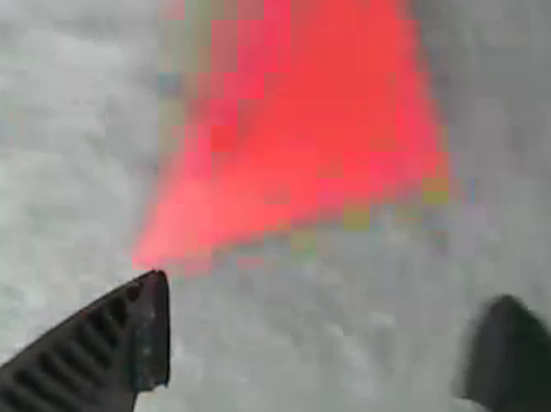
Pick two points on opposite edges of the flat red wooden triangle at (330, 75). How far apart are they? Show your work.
Real size ≈ 4.8 cm
Endpoints: (212, 36), (434, 110)
Size in the image = √((434 − 212)² + (110 − 36)²) = 234 px
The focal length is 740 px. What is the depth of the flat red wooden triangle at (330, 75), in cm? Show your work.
Distance from the camera = focal length × real size ÷ size in the image = 740 × 4.8 ÷ 234 = 15.2 cm
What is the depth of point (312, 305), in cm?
16.6
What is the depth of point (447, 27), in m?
0.148
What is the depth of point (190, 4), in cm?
14.9
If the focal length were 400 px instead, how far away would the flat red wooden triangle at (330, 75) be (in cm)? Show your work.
Distance from the camera = focal length × real size ÷ size in the image = 400 × 4.8 ÷ 234 = 8.2 cm
